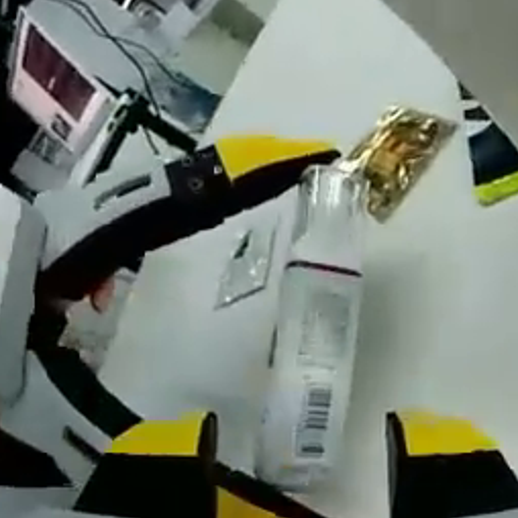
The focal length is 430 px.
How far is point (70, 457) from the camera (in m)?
0.12
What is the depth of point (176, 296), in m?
0.39
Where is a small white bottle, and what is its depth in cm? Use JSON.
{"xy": [315, 341], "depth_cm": 14.3}
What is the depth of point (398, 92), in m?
0.26
